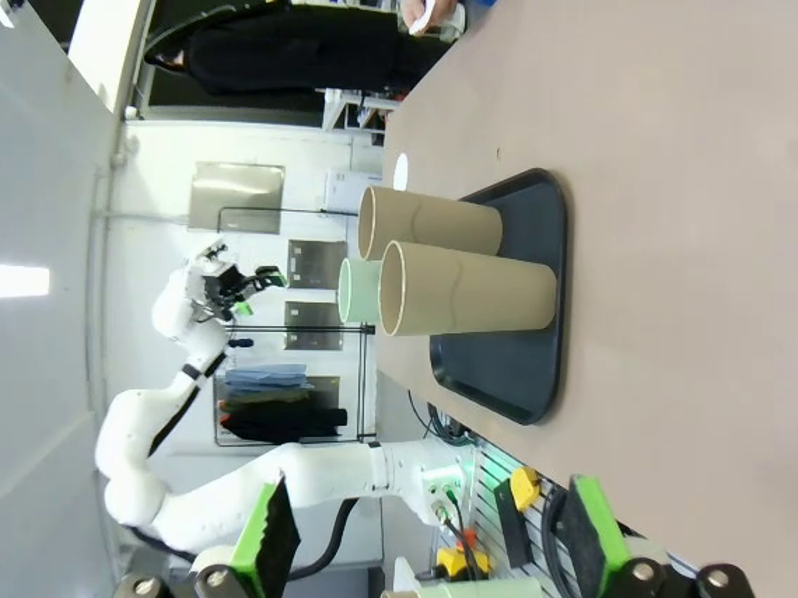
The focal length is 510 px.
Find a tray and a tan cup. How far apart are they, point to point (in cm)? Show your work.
Tray: at (507, 371), depth ≈ 56.9 cm
Tan cup: at (392, 216), depth ≈ 55.1 cm
Gap in the image plane ≈ 21.5 cm
Depth gap = 56.9 − 55.1 = 1.8 cm
Total distance = √(gap in the image plane² + depth gap²) = √(21.5² + 1.8²) = 21.6 cm
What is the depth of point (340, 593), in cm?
483.7
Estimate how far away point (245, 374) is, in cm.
401.8
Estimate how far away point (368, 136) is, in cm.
437.8
